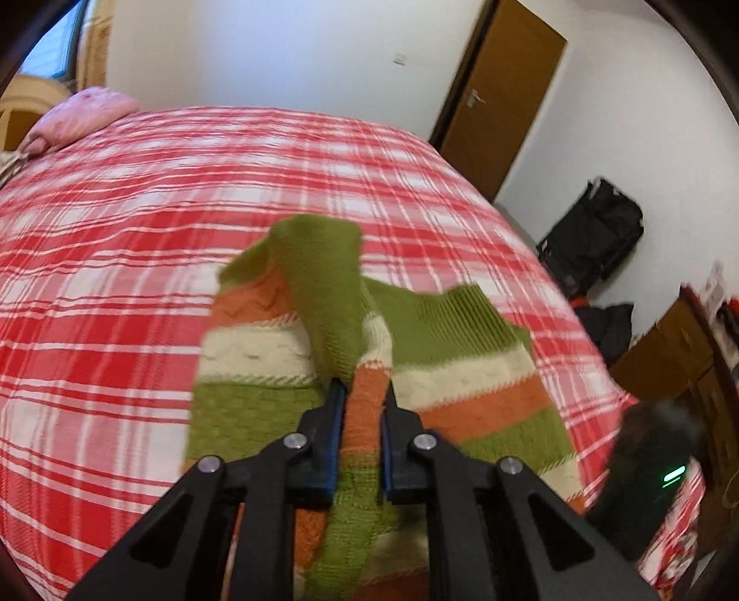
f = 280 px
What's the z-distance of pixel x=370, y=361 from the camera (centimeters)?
11.9 centimeters
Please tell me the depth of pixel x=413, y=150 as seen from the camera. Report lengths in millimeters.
758 millimeters
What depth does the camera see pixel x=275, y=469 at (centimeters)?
6.7 centimeters
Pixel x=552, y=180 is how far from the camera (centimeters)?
178.4 centimeters
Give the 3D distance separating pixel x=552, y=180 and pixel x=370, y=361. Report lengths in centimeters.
259.1 centimeters
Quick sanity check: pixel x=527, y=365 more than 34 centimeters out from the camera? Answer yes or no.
No
